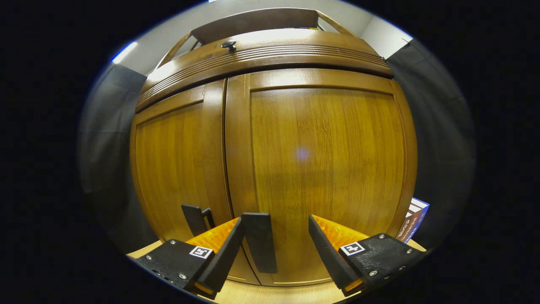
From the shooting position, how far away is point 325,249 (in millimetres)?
73

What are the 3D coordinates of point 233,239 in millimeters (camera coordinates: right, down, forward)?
(-35, 90, 100)

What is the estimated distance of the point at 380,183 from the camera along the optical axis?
0.122 m

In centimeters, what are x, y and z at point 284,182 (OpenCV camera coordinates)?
(1.4, 3.2, 14.1)

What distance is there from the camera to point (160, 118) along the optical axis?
165 mm

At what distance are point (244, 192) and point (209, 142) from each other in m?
0.080

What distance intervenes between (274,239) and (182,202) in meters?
0.149

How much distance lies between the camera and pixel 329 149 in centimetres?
13.2

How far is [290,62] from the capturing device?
0.132 meters

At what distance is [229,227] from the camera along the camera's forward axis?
11.7cm

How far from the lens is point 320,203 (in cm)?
13.6

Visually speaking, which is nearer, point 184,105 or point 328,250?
point 328,250

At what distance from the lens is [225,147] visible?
0.150 metres

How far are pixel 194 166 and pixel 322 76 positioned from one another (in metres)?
0.205

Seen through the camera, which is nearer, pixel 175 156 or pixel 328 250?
pixel 328 250

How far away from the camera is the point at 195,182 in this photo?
156 mm

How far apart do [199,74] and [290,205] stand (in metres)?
0.239

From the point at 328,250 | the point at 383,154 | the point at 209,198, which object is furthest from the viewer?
the point at 209,198

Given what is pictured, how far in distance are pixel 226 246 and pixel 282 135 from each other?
13.1 centimetres

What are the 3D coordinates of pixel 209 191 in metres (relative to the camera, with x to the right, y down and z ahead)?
(-0.078, 0.051, 0.152)

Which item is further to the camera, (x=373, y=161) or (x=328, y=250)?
(x=373, y=161)

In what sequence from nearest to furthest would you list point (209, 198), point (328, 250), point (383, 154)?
point (328, 250) → point (383, 154) → point (209, 198)

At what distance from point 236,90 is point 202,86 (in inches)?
2.28
